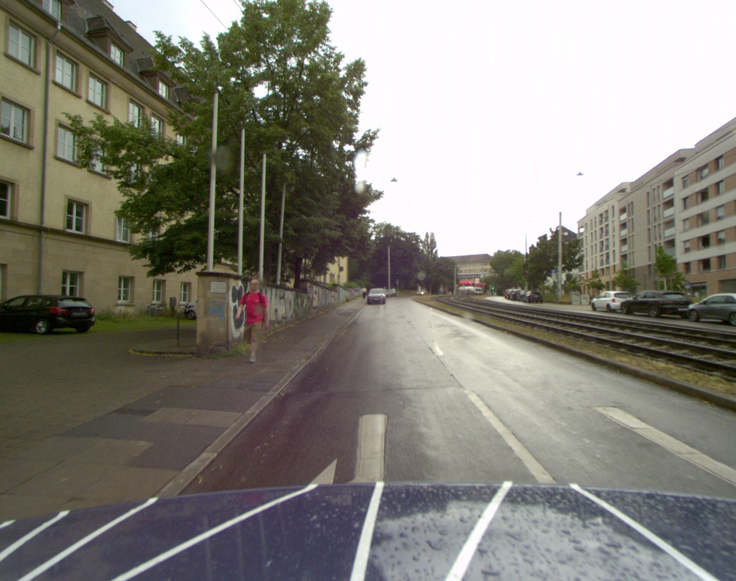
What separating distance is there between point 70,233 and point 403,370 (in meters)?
22.1

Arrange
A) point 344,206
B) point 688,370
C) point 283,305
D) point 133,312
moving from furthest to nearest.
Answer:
point 133,312 → point 344,206 → point 283,305 → point 688,370

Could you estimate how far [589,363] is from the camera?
7409 mm

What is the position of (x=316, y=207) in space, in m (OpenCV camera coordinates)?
(-2.17, -3.57, 16.41)

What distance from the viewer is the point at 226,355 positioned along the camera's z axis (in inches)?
343

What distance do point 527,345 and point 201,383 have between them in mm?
8410

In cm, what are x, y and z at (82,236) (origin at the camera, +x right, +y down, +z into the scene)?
(-1560, -293, 2135)

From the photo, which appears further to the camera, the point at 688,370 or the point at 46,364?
the point at 46,364

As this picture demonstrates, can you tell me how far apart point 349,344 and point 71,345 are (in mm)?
8977

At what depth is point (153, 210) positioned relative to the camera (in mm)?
14151

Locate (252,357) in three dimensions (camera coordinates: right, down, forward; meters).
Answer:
(-2.37, 1.40, 7.95)

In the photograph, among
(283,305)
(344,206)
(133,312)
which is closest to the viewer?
(283,305)

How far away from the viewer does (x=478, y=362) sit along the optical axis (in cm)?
849

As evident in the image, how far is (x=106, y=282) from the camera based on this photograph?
23.1m

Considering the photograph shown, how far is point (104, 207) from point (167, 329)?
955 cm

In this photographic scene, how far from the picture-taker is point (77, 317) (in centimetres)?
1555

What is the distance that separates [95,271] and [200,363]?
18569 millimetres

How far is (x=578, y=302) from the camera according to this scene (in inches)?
1577

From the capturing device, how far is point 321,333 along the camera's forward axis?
1346cm

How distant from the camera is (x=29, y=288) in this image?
62.3ft

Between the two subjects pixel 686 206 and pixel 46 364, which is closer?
pixel 46 364

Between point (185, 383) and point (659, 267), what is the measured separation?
30554 mm

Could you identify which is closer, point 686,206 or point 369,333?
point 369,333
